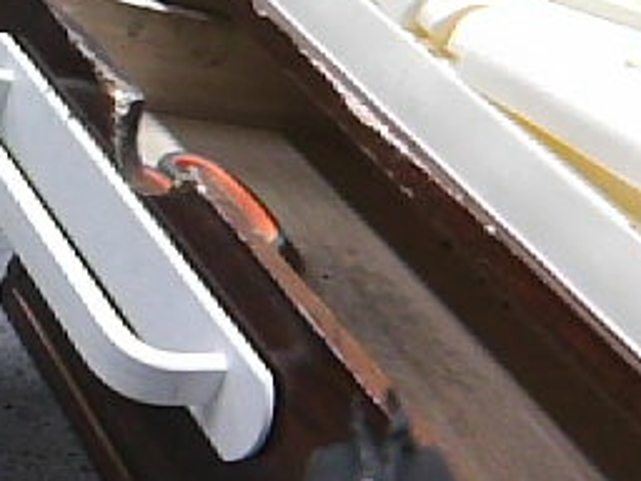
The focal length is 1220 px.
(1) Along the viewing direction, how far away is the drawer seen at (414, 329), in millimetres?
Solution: It's roughly 508 mm from the lens.
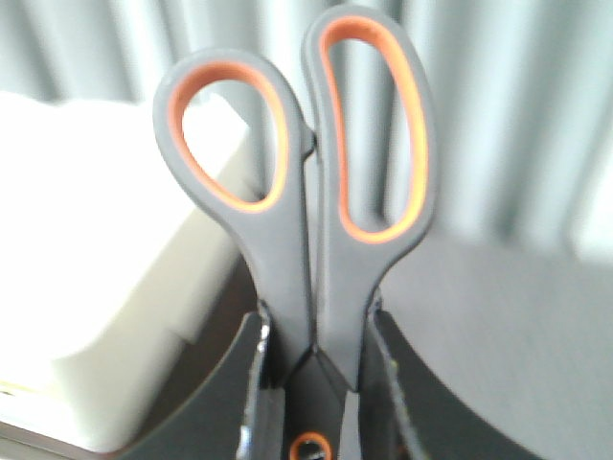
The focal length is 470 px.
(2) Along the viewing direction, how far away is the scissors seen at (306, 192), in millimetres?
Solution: It's roughly 134 mm from the lens.
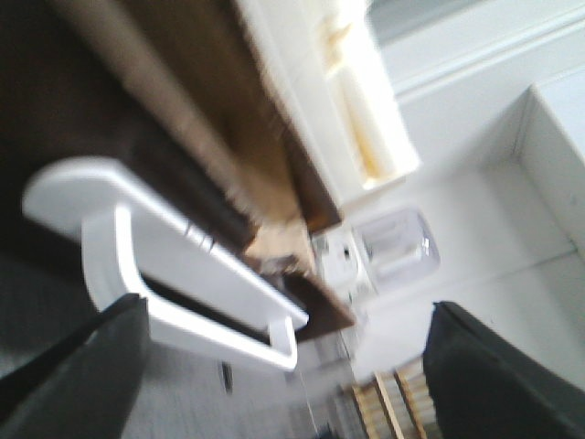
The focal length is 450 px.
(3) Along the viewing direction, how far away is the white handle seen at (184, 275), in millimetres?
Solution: It's roughly 196 mm from the lens.
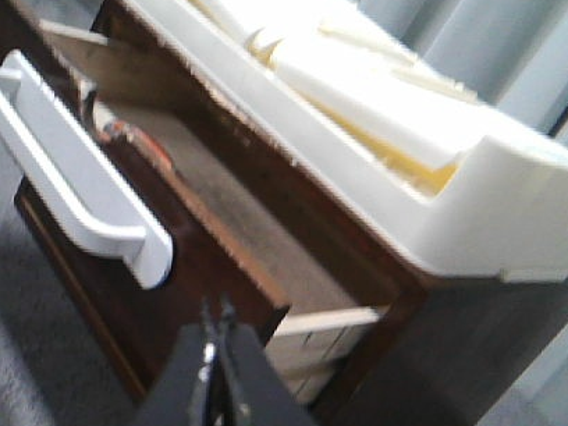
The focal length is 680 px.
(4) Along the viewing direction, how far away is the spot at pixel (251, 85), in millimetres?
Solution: It's roughly 416 mm from the lens.
